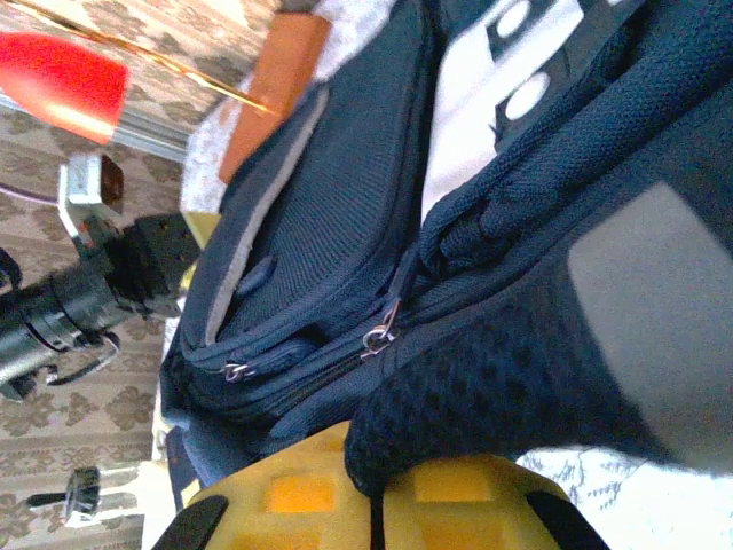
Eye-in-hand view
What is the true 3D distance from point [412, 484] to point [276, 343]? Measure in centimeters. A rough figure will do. approximately 11 cm
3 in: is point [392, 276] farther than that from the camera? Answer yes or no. yes
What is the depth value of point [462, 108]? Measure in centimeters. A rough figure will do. approximately 16 cm
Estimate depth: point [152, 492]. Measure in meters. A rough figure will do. approximately 0.57 m
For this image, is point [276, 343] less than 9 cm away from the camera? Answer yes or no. no
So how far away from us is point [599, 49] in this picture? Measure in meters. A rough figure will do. approximately 0.11 m
